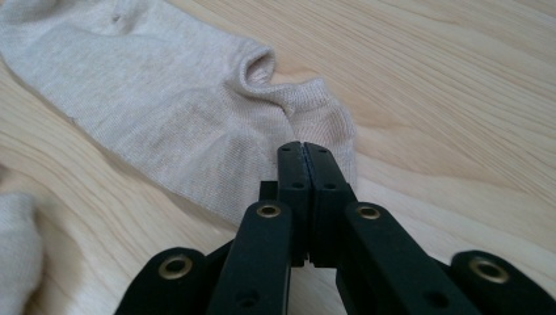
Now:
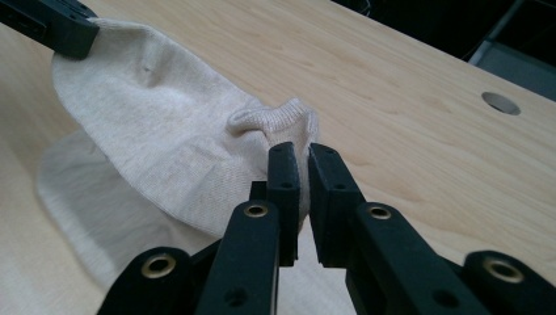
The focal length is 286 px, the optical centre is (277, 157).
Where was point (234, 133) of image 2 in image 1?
moved
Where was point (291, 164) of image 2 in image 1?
on the gripper
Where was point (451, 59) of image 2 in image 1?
out of view
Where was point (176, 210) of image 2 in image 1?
moved
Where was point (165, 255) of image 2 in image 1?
on the gripper
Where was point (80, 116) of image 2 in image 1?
moved
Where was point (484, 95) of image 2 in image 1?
out of view
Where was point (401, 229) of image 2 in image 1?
on the gripper
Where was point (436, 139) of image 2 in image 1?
[433, 17]
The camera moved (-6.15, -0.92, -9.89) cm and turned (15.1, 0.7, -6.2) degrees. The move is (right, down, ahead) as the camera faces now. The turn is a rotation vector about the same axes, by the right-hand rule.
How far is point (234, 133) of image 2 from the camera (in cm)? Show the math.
In image 1: it moved, so can't triangulate
Depth ≈ 12.2 cm
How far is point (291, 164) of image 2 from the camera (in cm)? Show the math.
In image 1: it moves with the camera, so can't triangulate
Depth ≈ 8.6 cm
